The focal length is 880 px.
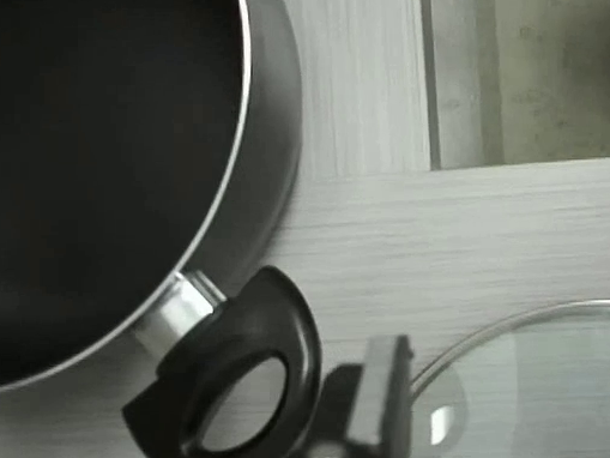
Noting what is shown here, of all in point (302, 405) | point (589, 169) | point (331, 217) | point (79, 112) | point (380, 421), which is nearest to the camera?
point (380, 421)

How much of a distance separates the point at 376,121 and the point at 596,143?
3.319 ft

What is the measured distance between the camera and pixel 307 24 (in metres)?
0.441

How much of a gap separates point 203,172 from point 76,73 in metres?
0.083

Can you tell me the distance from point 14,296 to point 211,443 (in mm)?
124

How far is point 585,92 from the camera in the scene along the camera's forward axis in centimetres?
134.8

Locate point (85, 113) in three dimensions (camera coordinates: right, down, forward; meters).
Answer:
(-0.105, -0.057, 0.469)

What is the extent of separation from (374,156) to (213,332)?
5.41 inches

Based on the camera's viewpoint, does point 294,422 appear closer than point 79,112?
Yes

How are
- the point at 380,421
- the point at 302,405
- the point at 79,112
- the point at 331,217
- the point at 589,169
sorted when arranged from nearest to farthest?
the point at 380,421, the point at 302,405, the point at 589,169, the point at 331,217, the point at 79,112

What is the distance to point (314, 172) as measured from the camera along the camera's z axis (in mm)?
437

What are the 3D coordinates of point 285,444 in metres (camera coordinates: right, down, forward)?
(-0.006, 0.077, 0.317)

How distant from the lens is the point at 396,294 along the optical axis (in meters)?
0.419

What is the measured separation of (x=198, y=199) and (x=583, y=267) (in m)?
0.188

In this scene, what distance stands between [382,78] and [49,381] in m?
0.223

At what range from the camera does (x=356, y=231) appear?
1.398 ft

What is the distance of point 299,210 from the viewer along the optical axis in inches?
17.14

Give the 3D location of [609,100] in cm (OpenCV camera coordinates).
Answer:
(47.7, -20.6, 133.7)

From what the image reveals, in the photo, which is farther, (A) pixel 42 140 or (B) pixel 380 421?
(A) pixel 42 140

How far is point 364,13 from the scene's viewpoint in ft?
1.416

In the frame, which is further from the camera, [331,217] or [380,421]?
[331,217]

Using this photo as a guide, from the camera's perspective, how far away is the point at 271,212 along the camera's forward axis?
1.287 feet

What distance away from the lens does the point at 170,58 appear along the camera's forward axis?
45.4cm
